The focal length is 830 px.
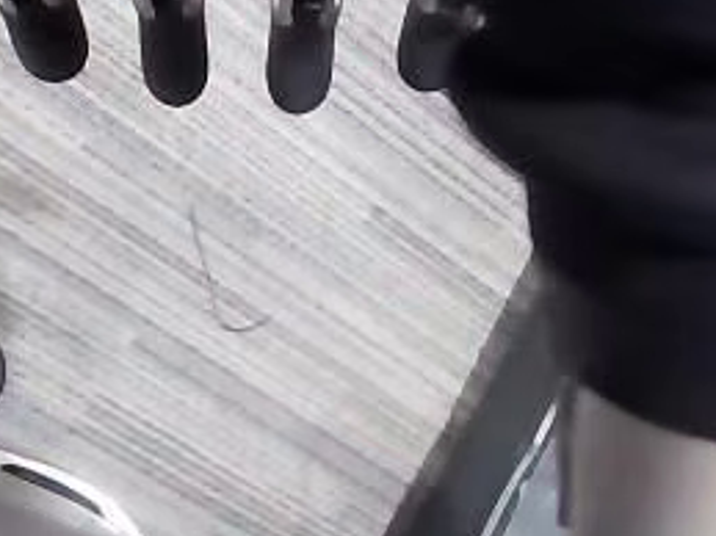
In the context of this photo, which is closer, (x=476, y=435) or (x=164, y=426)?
(x=164, y=426)

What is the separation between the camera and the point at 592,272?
74 millimetres

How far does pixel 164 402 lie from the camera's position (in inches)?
23.56

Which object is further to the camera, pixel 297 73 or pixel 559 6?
pixel 297 73

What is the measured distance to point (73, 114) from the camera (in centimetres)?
57.9

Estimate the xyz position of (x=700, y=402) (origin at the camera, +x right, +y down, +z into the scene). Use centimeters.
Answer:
(2.9, 1.2, 7.5)

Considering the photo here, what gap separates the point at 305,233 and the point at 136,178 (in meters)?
0.14

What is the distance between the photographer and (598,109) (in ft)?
0.22

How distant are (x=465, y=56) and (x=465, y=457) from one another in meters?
0.62

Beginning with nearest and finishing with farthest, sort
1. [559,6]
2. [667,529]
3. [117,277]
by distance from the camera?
1. [559,6]
2. [667,529]
3. [117,277]

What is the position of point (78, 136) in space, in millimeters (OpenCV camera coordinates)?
(-199, -94, 580)

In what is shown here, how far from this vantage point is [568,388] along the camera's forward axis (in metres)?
0.08

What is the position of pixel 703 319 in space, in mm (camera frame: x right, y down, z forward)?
(28, 4, 71)

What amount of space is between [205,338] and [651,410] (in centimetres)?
55.5

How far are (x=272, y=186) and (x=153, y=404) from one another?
18.8 cm

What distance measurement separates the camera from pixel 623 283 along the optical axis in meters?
0.07

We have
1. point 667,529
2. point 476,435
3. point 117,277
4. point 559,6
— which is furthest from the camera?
point 476,435

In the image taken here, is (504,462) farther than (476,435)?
No

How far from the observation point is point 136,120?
598 mm

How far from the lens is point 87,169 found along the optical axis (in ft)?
1.91

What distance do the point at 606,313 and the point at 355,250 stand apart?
0.59m

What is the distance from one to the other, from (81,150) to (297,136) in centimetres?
16.5

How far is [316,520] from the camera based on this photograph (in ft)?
2.11
